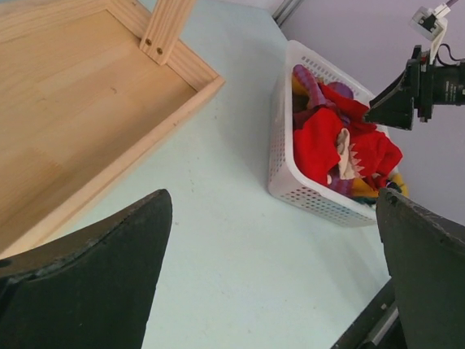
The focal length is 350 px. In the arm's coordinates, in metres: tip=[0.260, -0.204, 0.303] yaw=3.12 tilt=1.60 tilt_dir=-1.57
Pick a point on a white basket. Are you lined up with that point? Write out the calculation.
White basket: pixel (293, 188)
Going straight down, the gripper lands at: (95, 340)
Error right in the picture ≈ 0.196 m
Error up in the picture ≈ 0.221 m
Picture right, in the arm's axes = (cos(yaw), sin(yaw)) = (cos(3.12), sin(3.12)) = (-1.000, 0.022)
Picture up, in the arm's axes = (-sin(yaw), cos(yaw)) = (-0.022, -1.000)
Move = error right × picture right + error up × picture up = 0.196 × (-1.000, 0.022) + 0.221 × (-0.022, -1.000) = (-0.201, -0.217) m
Target = tip + move = (0.260, -0.204) + (-0.201, -0.217) = (0.059, -0.421) m
Length of the move = √((-0.201)² + (-0.217)²) = 0.296 m
Lined up (within 0.02 m)? 0.296 ≥ 0.02, so no
